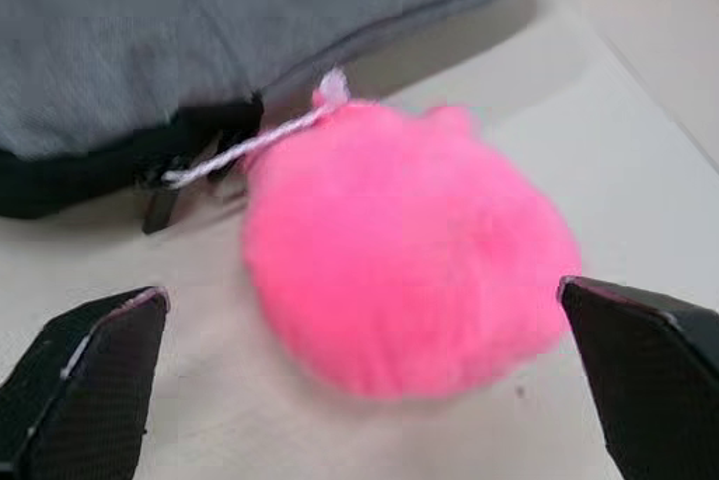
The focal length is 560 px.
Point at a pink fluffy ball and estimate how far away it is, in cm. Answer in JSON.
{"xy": [404, 271], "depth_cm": 13.0}
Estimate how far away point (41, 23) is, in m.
0.130
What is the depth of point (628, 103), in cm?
25.7
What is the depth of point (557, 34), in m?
0.258
